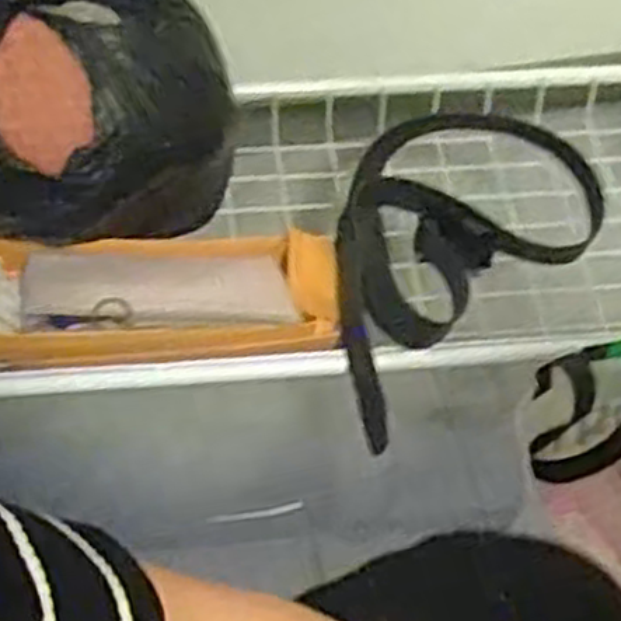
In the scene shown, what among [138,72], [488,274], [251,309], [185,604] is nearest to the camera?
[185,604]

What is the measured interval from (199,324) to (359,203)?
0.733 ft

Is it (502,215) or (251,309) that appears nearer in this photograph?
(251,309)

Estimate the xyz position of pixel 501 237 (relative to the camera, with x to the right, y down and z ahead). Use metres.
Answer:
(0.166, -0.063, 0.935)

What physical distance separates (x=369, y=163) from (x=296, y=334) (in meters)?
0.219

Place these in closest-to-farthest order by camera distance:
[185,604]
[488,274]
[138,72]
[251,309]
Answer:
[185,604], [138,72], [251,309], [488,274]

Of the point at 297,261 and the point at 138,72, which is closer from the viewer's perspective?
the point at 138,72

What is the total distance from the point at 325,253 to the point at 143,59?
0.233m

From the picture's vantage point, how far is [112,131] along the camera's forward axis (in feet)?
2.374

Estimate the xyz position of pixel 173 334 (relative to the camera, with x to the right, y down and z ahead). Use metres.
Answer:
(-0.105, 0.018, 0.808)

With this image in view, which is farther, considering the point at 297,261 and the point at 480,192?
the point at 480,192

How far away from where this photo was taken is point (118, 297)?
785 mm

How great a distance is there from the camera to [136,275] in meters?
0.805

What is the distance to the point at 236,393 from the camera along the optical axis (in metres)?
0.979

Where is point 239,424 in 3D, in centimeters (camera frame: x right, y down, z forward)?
(-6.7, 10.6, 99.0)

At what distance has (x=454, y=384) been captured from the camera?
3.221 ft

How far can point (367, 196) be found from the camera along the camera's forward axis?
0.962m

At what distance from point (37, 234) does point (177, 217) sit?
11.3cm

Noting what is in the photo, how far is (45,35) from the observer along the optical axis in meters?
0.725

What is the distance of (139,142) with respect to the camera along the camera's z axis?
721 mm

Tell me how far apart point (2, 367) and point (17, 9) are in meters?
0.263

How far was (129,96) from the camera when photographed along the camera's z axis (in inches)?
28.95

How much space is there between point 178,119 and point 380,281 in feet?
0.729
